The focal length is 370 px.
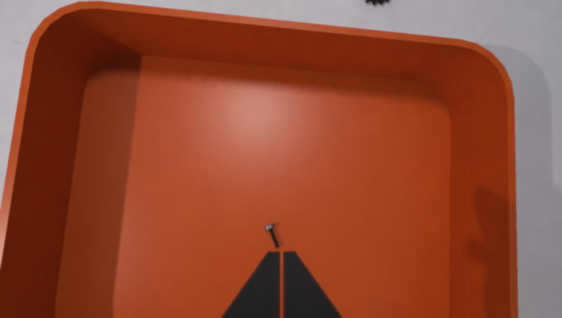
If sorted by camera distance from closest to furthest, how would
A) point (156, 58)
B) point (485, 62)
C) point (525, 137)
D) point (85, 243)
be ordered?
point (485, 62) → point (85, 243) → point (156, 58) → point (525, 137)

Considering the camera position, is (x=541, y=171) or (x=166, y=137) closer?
(x=166, y=137)

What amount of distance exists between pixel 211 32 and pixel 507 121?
193 mm

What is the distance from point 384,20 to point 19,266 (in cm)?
30.5

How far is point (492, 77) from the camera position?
9.50 inches

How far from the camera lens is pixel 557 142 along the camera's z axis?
0.31 m

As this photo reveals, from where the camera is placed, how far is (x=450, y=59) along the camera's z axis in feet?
0.83

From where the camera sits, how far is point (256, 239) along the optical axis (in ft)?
0.89

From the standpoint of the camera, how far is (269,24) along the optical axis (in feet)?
0.73

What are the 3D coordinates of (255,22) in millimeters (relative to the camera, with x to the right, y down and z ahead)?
(-15, -81, 223)

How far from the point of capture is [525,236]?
294 millimetres

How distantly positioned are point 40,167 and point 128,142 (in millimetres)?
61

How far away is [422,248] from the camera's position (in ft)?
0.93

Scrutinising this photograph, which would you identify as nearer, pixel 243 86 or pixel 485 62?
pixel 485 62

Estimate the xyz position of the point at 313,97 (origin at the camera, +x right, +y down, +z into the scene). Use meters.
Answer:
(0.025, -0.047, 0.289)

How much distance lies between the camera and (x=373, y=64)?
0.27 meters

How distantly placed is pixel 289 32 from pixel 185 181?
0.13 metres

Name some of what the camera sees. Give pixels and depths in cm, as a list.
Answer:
- bolt [272, 234]: 26.9 cm
- bin [246, 148]: 28.0 cm
